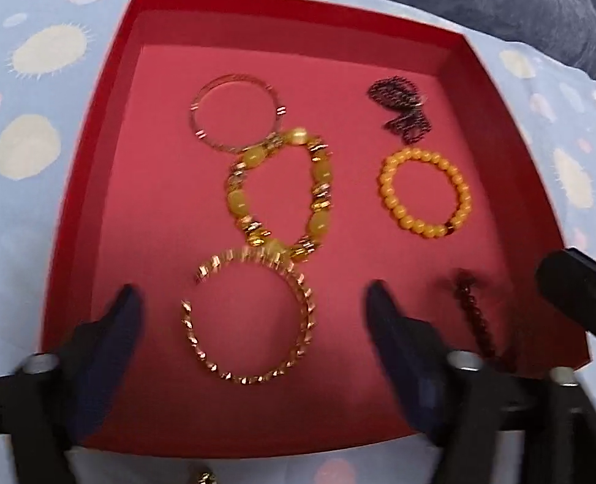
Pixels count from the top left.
- the spot at column 247, row 84 range from camera: 22.4 cm.
- estimated depth of the spot at column 62, row 298: 11.8 cm.
- range to the spot at column 463, row 182: 22.7 cm.
- the spot at column 33, row 336-to-spot at column 263, row 118 depth gap: 7.7 cm.
- camera range to the spot at column 351, row 185: 21.2 cm.
- range to the spot at column 341, row 167: 21.5 cm.
- distance from the spot at column 33, row 336 to the spot at column 247, row 84: 19.2 cm.
